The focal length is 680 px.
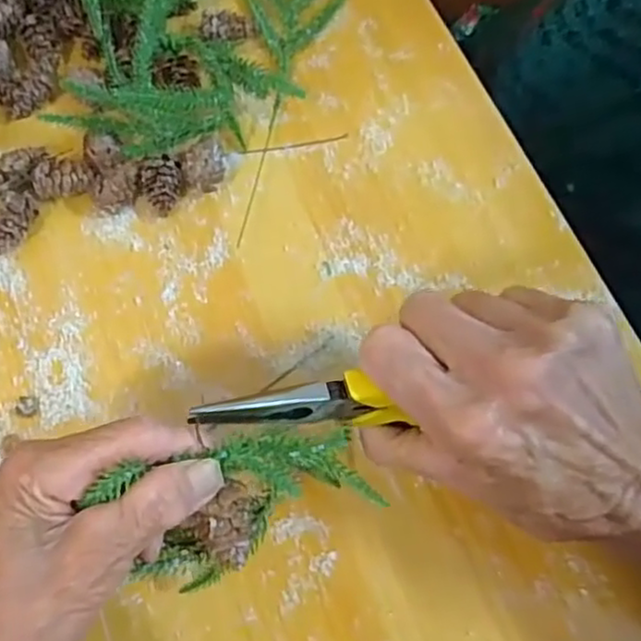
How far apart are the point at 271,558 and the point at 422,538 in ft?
0.236

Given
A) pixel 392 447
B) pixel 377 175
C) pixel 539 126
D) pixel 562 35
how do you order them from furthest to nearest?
pixel 539 126
pixel 562 35
pixel 377 175
pixel 392 447

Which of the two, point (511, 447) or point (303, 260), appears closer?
point (511, 447)

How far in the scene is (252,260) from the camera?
14.68 inches

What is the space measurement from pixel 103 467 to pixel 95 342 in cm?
12.4

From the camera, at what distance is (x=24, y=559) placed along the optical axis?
0.214 m

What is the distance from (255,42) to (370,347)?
0.244m

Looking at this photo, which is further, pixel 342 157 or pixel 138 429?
pixel 342 157

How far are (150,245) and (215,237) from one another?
1.45 inches

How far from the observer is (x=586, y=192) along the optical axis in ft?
1.996

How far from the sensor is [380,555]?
1.094ft

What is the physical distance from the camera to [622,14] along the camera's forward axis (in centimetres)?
49.9

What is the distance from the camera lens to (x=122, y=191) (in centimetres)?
35.9

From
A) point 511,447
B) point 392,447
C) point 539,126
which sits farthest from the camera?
point 539,126

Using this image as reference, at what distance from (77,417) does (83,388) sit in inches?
0.59

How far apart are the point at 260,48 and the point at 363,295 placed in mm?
171

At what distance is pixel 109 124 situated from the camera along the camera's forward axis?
0.368 m

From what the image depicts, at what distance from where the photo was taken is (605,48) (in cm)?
52.7

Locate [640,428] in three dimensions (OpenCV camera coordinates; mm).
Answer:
(112, 38, 267)

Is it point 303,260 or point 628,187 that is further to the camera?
point 628,187

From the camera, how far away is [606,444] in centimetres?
25.7

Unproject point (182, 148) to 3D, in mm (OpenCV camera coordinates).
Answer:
(-78, -98, 377)

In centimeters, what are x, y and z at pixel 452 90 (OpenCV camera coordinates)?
(7.6, -13.7, 41.8)
